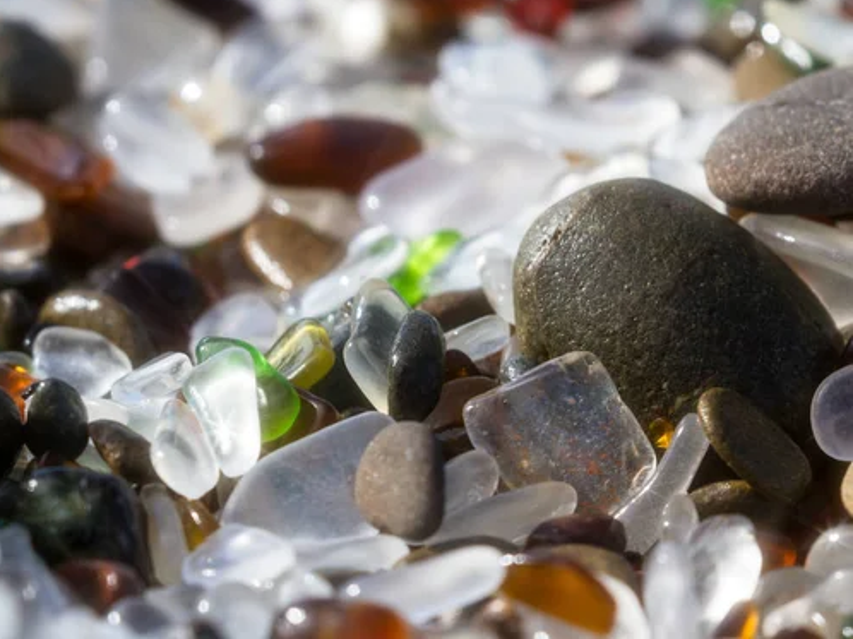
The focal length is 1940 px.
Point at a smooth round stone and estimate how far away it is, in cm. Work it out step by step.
Pixel: (672, 302)
Edge pixels: (524, 240), (829, 370)
Size in pixels = √((829 − 524)² + (370 − 240)²) = 332 px
Real size ≈ 3.2 cm
Distance = focal length × real size / size in pixels = 1940 × 3.2 / 332 = 18.7 cm
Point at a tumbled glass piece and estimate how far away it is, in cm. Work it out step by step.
Pixel: (461, 189)
Edge pixels: (358, 206), (566, 168)
Size in pixels = √((566 − 358)² + (206 − 168)²) = 211 px
Real size ≈ 2.4 cm
Distance = focal length × real size / size in pixels = 1940 × 2.4 / 211 = 22.1 cm
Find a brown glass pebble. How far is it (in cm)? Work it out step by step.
Pixel: (333, 153)
Edge pixels: (250, 161), (420, 143)
Size in pixels = √((420 − 250)² + (161 − 143)²) = 171 px
Real size ≈ 2.0 cm
Distance = focal length × real size / size in pixels = 1940 × 2.0 / 171 = 22.7 cm
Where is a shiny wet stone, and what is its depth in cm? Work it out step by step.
Pixel: (754, 446)
Edge pixels: (703, 394), (802, 494)
Size in pixels = √((802 − 703)² + (494 − 394)²) = 141 px
Real size ≈ 1.3 cm
Distance = focal length × real size / size in pixels = 1940 × 1.3 / 141 = 17.9 cm
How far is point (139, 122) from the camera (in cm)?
24.1
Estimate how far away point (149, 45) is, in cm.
26.9
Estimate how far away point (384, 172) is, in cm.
23.4
